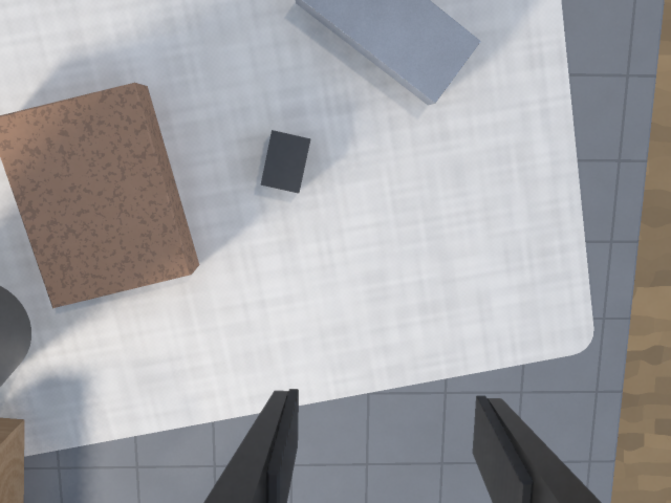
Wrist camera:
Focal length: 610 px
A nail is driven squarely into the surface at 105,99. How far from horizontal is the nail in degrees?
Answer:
90
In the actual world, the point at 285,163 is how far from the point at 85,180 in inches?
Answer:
4
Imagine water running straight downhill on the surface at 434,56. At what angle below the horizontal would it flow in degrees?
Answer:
0
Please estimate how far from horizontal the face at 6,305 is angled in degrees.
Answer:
84
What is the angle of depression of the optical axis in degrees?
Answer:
79
